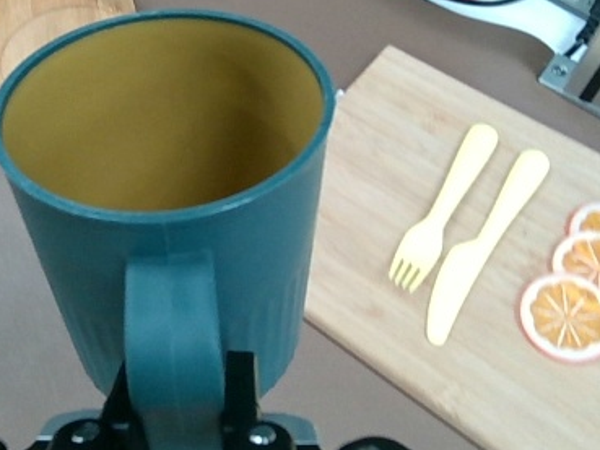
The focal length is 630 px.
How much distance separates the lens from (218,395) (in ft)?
0.40

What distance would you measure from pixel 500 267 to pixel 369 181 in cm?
10.7

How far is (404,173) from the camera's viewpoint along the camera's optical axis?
1.583ft

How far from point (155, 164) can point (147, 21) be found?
45 millimetres

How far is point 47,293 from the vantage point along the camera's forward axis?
43.7cm

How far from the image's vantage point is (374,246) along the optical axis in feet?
1.49

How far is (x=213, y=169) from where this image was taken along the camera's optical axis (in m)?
0.20

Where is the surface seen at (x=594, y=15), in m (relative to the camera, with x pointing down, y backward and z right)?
(-0.186, -0.574, 0.259)

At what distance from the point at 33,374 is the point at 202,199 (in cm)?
27.4

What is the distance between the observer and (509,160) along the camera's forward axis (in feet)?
1.61

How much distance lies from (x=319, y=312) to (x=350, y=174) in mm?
112

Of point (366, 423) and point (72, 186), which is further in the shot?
point (366, 423)

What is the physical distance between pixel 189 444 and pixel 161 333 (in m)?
0.03

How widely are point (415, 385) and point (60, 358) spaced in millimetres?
231

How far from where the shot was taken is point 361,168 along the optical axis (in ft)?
1.58

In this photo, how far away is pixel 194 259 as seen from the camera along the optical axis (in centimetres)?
12.6

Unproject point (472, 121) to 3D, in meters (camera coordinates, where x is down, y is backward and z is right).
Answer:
(-0.083, -0.509, 0.134)

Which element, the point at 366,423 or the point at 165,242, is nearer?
the point at 165,242

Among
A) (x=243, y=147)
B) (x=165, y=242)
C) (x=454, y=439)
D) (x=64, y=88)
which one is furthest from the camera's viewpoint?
(x=454, y=439)

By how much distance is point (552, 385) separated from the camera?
415mm

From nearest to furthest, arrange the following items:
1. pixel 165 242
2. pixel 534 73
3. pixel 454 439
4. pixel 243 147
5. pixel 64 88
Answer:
1. pixel 165 242
2. pixel 64 88
3. pixel 243 147
4. pixel 454 439
5. pixel 534 73

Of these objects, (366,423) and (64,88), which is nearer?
(64,88)

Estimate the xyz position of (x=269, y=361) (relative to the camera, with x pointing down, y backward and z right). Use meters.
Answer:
(0.036, -0.173, -0.009)
